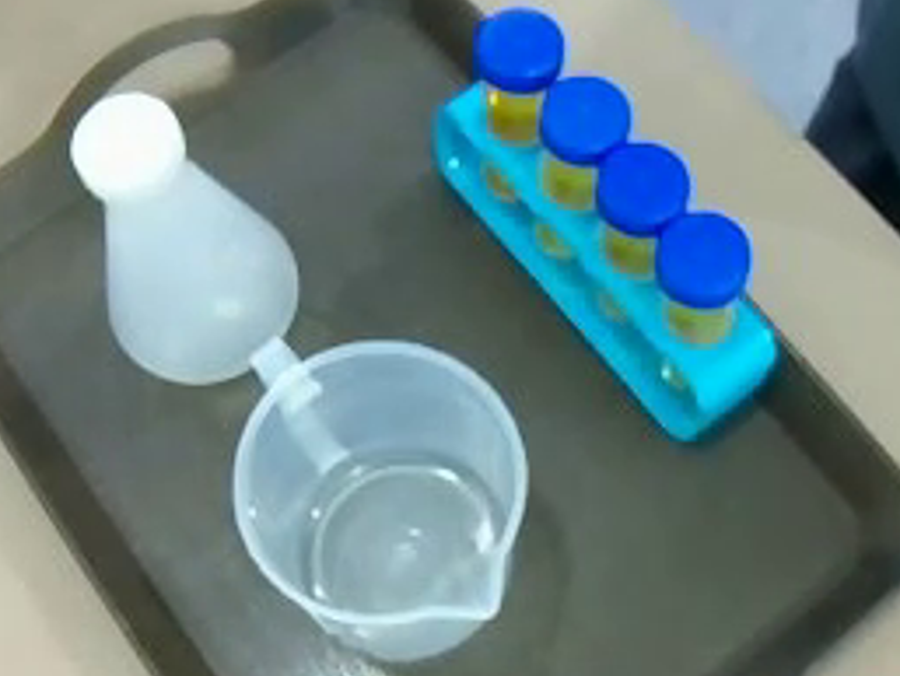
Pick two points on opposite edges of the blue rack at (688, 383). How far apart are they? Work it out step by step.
Real size ≈ 17.3 cm
Edge pixels: (446, 106), (741, 401)
Size in the image = sqrt((741 - 446)^2 + (401 - 106)^2) = 417 px
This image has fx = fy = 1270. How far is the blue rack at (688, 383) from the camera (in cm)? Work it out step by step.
Depth = focal length * real size / size in the image = 1270 * 17.3 / 417 = 52.7 cm
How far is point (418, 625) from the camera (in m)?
0.397
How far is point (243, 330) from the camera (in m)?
0.523
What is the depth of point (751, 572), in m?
0.507
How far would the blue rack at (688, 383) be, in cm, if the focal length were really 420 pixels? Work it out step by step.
Depth = focal length * real size / size in the image = 420 * 17.3 / 417 = 17.4 cm
